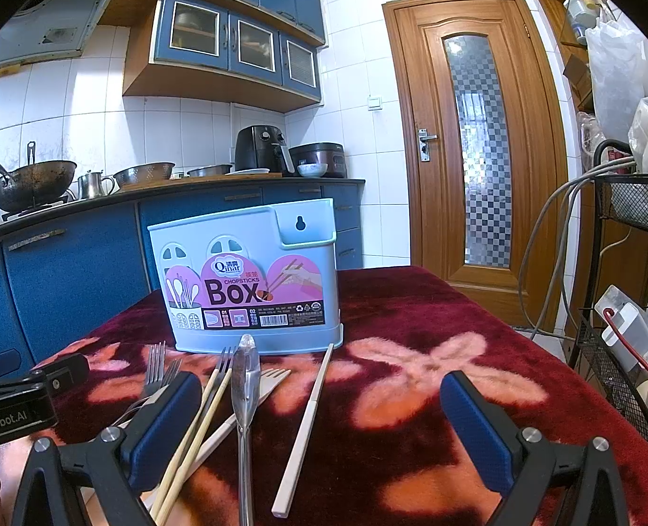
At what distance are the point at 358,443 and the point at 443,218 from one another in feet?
4.83

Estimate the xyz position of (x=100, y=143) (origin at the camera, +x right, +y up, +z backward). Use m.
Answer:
(-0.917, 0.527, -0.863)

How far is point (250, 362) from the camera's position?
0.714 ft

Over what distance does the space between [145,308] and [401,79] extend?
5.323ft

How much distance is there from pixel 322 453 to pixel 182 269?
0.21 meters

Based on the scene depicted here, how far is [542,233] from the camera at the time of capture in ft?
3.75

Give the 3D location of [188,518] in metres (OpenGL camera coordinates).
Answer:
(-0.066, -0.120, -0.086)

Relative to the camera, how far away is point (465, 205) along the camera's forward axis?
1361 mm

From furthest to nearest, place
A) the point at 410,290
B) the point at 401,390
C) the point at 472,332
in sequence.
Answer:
the point at 410,290
the point at 472,332
the point at 401,390

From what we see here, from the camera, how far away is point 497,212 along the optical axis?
127.8 cm

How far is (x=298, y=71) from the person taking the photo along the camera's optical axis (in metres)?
1.41

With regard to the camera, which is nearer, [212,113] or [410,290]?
[410,290]

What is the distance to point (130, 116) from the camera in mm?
956

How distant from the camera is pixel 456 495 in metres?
0.09

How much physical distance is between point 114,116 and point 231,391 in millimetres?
1326

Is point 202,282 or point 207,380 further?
point 202,282

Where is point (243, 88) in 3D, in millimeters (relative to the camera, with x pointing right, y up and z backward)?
(-399, 901, -1250)

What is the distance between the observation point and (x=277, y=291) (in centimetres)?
26.1

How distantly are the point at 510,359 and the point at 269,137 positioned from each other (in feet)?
4.33

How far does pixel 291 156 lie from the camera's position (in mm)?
1510

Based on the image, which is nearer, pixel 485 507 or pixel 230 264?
pixel 485 507

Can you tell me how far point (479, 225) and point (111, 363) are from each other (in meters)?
1.55

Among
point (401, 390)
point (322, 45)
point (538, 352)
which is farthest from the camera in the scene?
point (322, 45)
